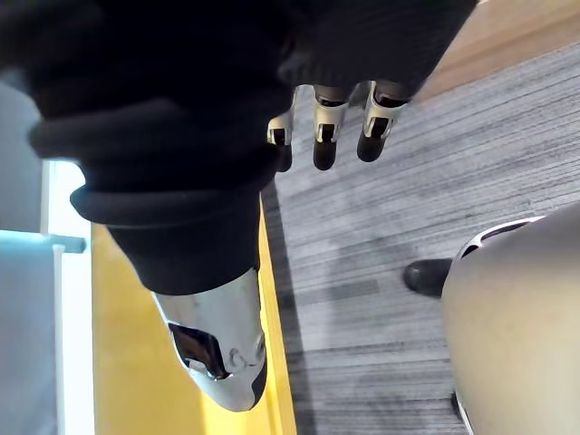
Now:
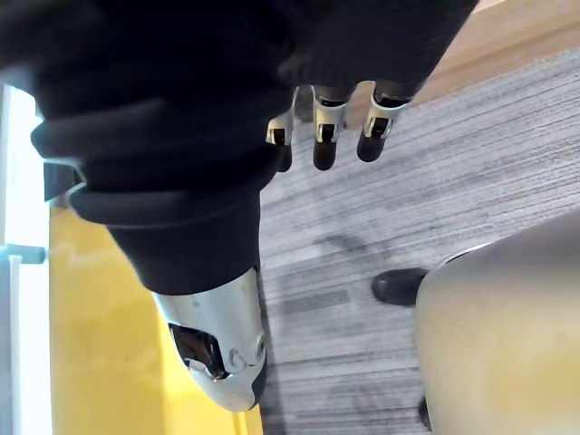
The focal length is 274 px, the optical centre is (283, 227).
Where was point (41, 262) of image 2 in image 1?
[81, 251]
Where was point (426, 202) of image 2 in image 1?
[462, 189]
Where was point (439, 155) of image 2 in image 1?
[477, 140]
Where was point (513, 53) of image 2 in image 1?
[555, 31]
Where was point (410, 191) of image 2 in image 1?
[444, 178]
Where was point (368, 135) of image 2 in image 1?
on the gripper
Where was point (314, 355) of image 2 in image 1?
[343, 344]
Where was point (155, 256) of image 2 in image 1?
on the gripper
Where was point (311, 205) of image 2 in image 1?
[339, 194]
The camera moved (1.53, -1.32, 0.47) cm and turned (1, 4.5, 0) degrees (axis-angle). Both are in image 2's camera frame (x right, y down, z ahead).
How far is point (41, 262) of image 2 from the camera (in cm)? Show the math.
In image 1: (81, 251)
Lens distortion: small
Corrected for the turn = (81, 251) rotated by (-1, -4.5, 0) degrees = (45, 258)
Shift in x = 45 - 41 = 4 px, too small to triangulate
Depth by eye ≈ 85.6 cm
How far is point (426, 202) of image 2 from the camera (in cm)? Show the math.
In image 1: (462, 189)
Lens distortion: small
Corrected for the turn = (462, 189) rotated by (-1, -4.5, 0) degrees = (432, 195)
Shift in y = 195 - 202 = -7 px, too small to triangulate
Depth by eye ≈ 53.7 cm
